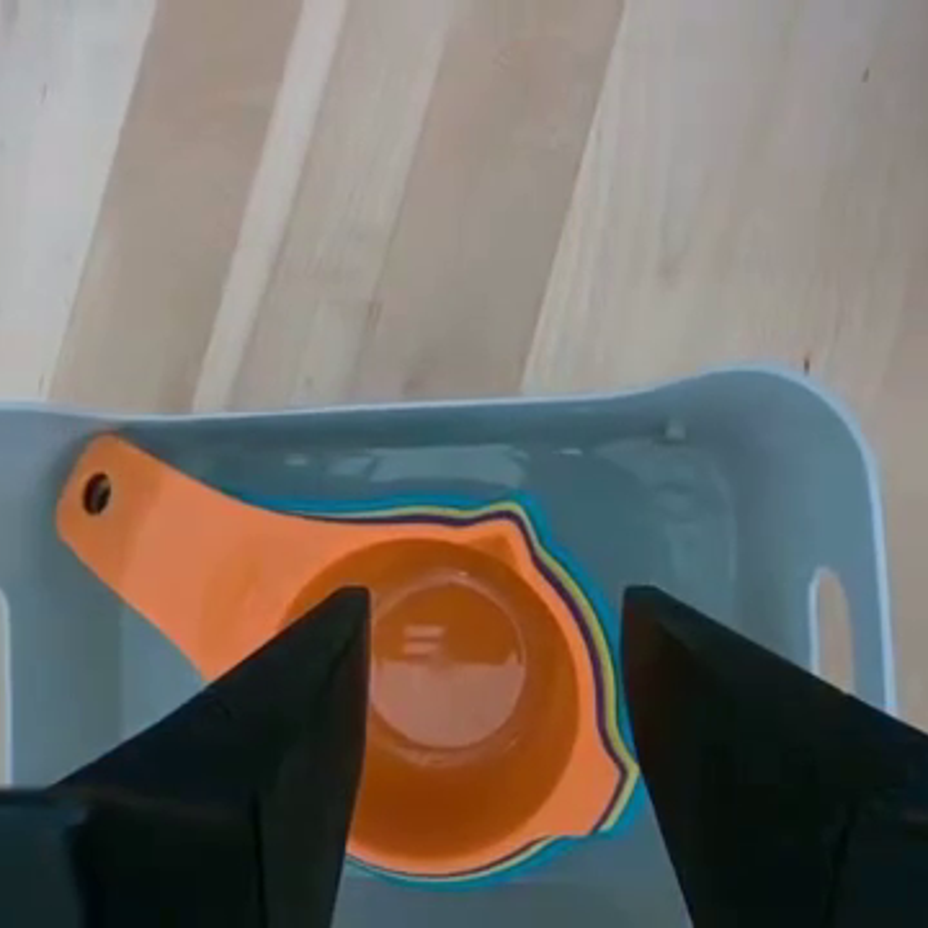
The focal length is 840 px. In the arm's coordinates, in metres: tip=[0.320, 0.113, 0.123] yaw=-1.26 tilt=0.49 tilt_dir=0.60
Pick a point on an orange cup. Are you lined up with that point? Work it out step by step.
Orange cup: at (434, 676)
Going straight down, the gripper lands at: (512, 601)
Gap right in the image ~ -0.017 m
Gap up in the image ~ -0.016 m
Image right, in the arm's axes = (cos(yaw), sin(yaw)) = (cos(-1.26), sin(-1.26)) = (0.306, -0.952)
Image up, in the arm's axes = (-sin(yaw), cos(yaw)) = (0.952, 0.306)
Move = gap right * image right + gap up * image up = -0.017 * (0.306, -0.952) + (-0.016) * (0.952, 0.306) = (-0.020, 0.011) m
Target = tip + move = (0.320, 0.113) + (-0.020, 0.011) = (0.300, 0.124) m
Distance to move = sqrt((-0.020)**2 + 0.011**2) = 0.023 m
Lined up (within 0.02 m)? 0.023 >= 0.02, so no
